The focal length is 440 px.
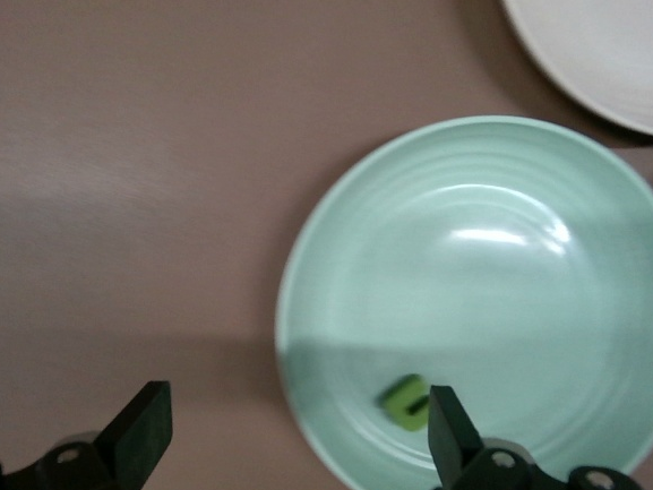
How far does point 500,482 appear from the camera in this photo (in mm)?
97

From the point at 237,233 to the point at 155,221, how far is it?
1.63 inches

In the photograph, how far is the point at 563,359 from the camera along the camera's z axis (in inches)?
8.99

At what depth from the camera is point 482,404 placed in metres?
0.228

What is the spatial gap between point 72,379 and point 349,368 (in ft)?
0.465

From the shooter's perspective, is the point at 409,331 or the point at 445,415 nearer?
the point at 445,415

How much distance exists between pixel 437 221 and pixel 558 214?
0.062m

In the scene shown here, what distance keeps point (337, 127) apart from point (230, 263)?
8.8 cm

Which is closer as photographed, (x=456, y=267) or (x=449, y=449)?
(x=449, y=449)

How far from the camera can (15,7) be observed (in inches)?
8.34

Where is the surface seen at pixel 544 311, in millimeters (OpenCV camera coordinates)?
(114, 35, 227)

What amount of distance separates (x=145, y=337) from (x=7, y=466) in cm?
9.8

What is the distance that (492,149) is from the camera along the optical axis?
0.682 ft

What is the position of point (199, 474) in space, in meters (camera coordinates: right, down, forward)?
(-0.067, 0.121, 0.230)

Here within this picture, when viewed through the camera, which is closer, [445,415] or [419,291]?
[445,415]

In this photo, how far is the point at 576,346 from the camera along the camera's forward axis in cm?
22.8

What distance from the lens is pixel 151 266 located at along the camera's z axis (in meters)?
0.222

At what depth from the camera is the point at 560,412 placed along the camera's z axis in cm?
22.8

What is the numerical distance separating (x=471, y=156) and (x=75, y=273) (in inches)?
8.08

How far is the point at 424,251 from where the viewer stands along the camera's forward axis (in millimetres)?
223

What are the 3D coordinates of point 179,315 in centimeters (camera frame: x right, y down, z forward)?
(-7.5, 3.6, 22.4)
